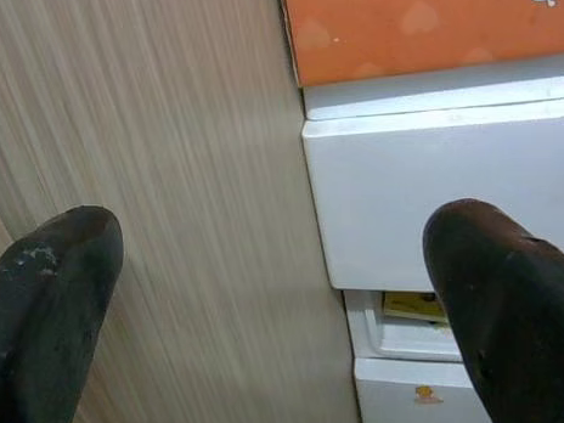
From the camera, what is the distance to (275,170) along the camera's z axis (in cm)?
27.5

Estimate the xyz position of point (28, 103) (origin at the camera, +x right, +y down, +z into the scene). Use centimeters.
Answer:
(-5.1, -2.2, 9.5)

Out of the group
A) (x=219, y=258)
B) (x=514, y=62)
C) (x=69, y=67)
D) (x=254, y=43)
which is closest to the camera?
(x=69, y=67)

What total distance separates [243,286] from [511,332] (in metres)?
0.15

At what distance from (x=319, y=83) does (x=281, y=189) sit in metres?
0.08

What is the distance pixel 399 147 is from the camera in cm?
32.0

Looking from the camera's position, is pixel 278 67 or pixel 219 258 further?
pixel 278 67

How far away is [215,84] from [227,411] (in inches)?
4.93

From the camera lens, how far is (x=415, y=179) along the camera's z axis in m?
0.33

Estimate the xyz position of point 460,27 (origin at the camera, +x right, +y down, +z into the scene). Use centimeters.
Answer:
(9.9, -10.3, 28.1)

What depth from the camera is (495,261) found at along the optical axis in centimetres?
7.8

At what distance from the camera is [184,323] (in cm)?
15.1

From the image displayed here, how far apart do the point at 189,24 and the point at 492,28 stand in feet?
0.61

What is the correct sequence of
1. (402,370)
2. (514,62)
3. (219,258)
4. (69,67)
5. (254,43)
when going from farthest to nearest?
(402,370) → (514,62) → (254,43) → (219,258) → (69,67)

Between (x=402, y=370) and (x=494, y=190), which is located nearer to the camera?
(x=494, y=190)

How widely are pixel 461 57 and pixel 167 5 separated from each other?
0.644 feet

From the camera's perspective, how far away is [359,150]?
0.33 meters

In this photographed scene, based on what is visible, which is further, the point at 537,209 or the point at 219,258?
the point at 537,209

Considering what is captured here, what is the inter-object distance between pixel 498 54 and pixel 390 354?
0.997 ft

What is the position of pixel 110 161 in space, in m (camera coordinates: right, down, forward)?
(-0.042, -0.012, 0.118)

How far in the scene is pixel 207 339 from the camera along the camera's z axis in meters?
0.17

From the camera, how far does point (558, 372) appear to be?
0.07 metres

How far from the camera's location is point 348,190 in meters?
0.35
